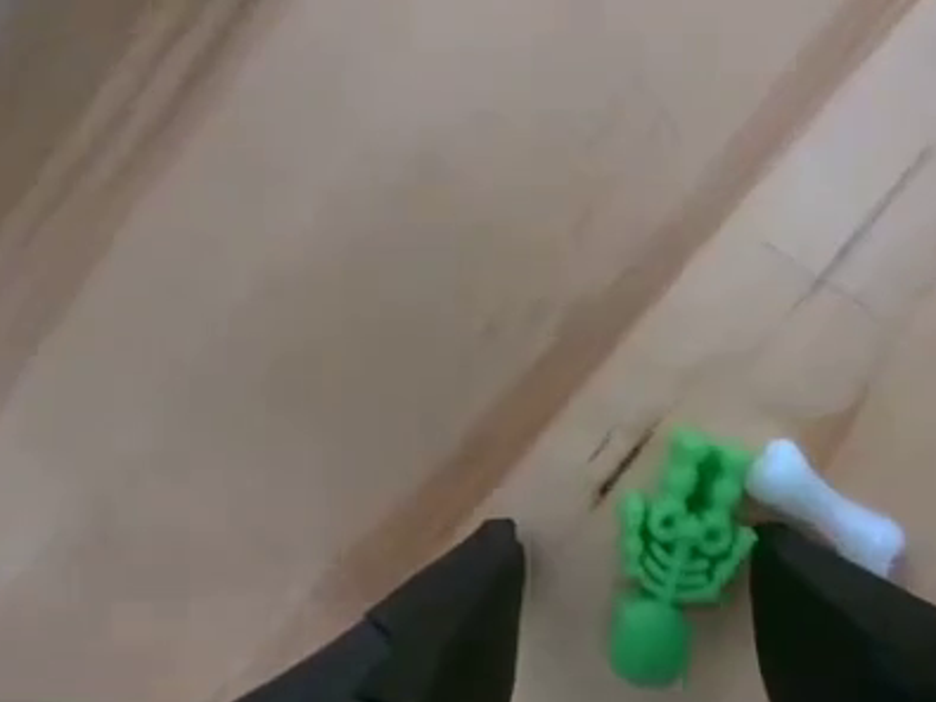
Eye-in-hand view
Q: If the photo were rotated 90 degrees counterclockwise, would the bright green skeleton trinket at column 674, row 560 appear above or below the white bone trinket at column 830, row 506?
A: Below.
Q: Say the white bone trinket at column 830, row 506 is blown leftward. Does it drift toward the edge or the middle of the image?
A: The middle.
